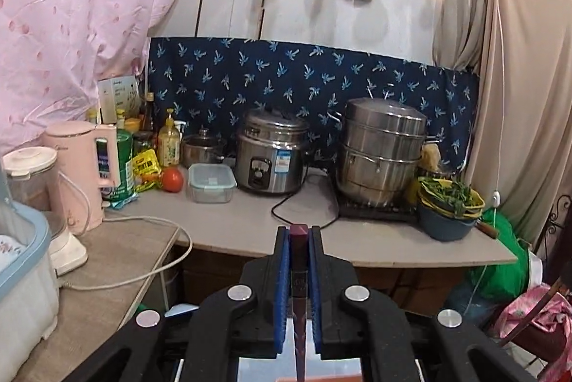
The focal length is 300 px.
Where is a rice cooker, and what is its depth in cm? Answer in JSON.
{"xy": [272, 160], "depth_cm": 95.4}
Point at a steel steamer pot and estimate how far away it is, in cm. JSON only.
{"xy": [383, 138], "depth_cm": 86.7}
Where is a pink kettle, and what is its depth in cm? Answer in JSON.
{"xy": [72, 140], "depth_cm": 51.0}
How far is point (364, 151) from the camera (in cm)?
89.6
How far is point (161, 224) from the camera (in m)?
0.691
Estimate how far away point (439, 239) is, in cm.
86.4
